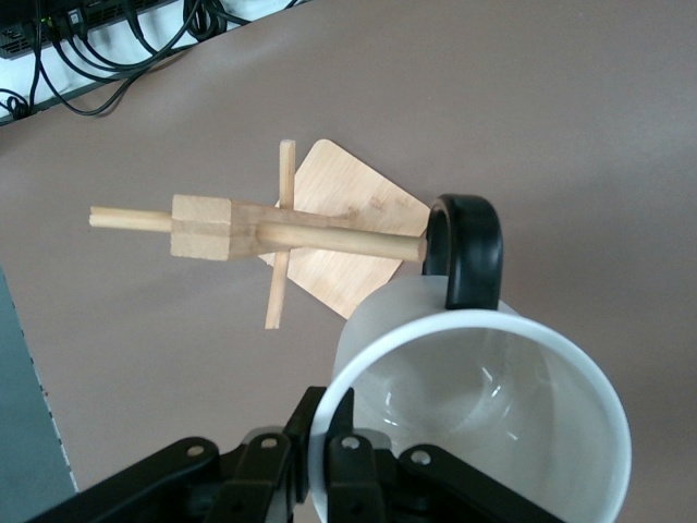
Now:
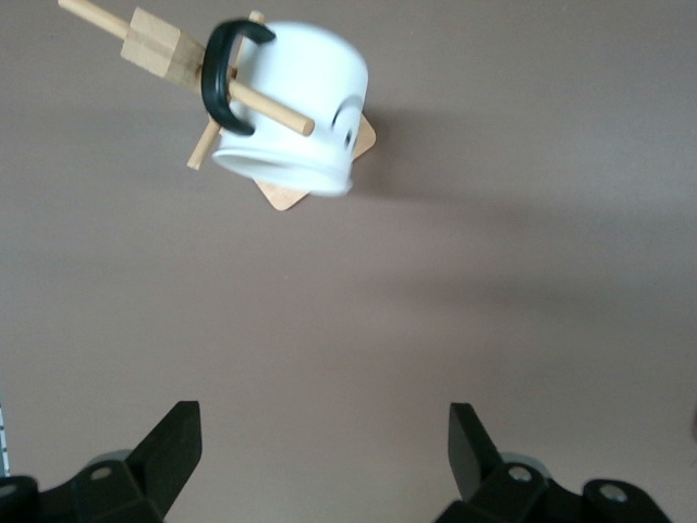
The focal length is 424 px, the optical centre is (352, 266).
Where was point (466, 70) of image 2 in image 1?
[500, 111]
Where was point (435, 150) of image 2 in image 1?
[498, 203]
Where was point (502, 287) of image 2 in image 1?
[634, 322]
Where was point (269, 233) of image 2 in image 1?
hidden
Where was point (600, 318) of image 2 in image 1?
out of view
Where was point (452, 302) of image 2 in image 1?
hidden
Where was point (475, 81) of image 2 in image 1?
[513, 118]
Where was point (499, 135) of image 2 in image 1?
[562, 162]
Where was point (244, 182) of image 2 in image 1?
[308, 305]
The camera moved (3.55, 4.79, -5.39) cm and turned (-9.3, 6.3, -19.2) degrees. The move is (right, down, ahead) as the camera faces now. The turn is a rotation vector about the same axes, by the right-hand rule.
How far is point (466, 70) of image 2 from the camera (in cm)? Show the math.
Match in image 1: (500, 111)
Lens distortion: small
With the camera's turn undone = (500, 111) rotated by (9.3, -6.3, 19.2) degrees = (513, 90)
Parallax in x = 513 - 466 = 47 px
Pixels from centre = 513 - 352 = 161 px
Depth = (focal length * move right - pixels from centre * move ahead) / parallax = (424 * 3.55 - 161 * (-5.39)) / 47 = (1505.2 - (-867.79)) / 47 = 2372.99 / 47 = 50.5 cm
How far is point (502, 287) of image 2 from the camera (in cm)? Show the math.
Match in image 1: (634, 322)
Lens distortion: small
With the camera's turn undone = (634, 322) rotated by (9.3, -6.3, 19.2) degrees = (547, 328)
Parallax in x = 547 - 502 = 45 px
Pixels from centre = 547 - 352 = 195 px
Depth = (focal length * move right - pixels from centre * move ahead) / parallax = (424 * 3.55 - 195 * (-5.39)) / 45 = (1505.2 - (-1051.05)) / 45 = 2556.25 / 45 = 56.8 cm
